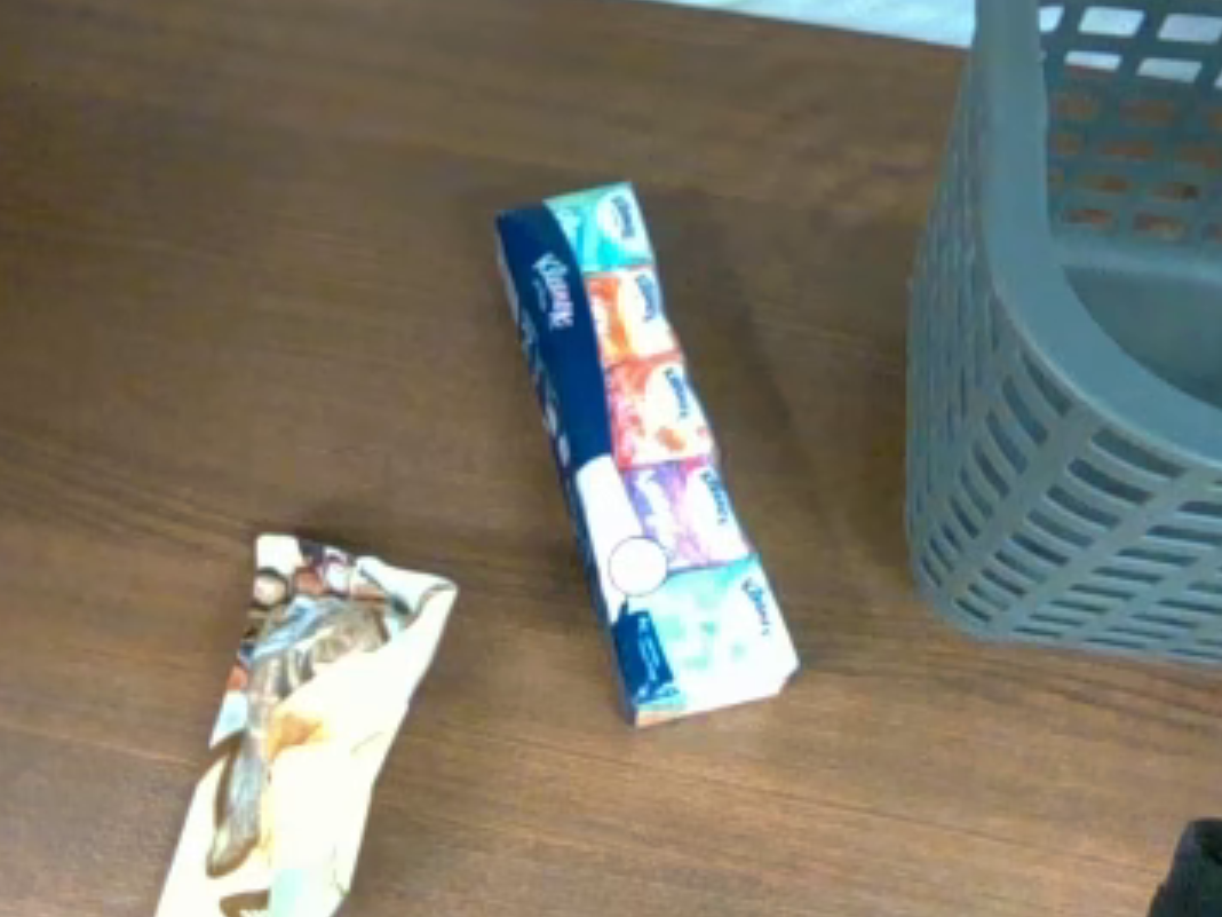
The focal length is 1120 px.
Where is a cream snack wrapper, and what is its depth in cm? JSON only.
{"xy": [348, 616], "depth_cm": 47.9}
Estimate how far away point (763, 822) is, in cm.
50.0
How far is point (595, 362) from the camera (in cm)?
52.9
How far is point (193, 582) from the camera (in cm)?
54.3
